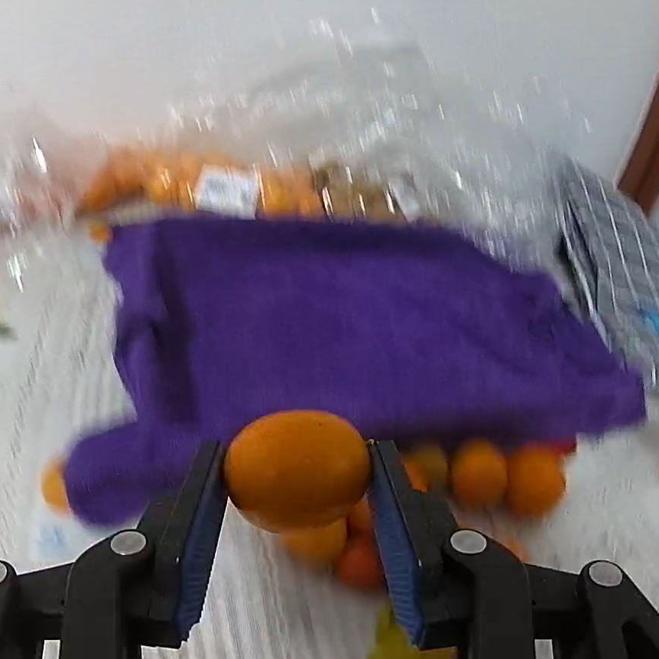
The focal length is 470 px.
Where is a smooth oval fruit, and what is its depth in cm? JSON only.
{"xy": [297, 467], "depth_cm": 10.4}
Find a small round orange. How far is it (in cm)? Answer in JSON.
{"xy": [479, 467], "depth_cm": 22.5}
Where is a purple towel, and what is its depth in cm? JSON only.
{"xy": [403, 332], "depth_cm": 33.2}
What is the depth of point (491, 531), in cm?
22.4
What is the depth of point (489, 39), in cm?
45.3
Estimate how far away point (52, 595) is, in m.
0.064
